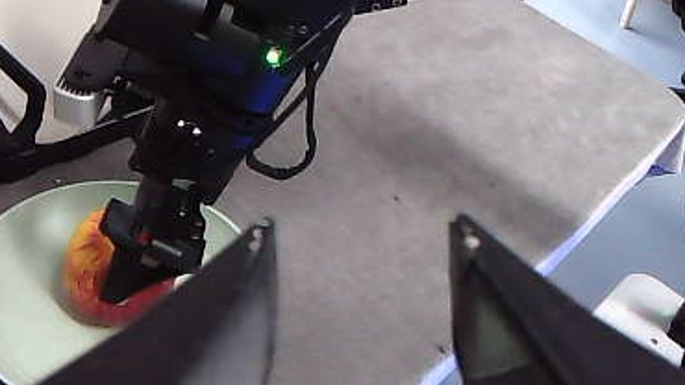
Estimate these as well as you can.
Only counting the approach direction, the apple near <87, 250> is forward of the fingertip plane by 34.0 cm.
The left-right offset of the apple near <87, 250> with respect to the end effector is 17.2 cm to the left.
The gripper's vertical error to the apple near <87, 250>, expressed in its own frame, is 21.6 cm down.
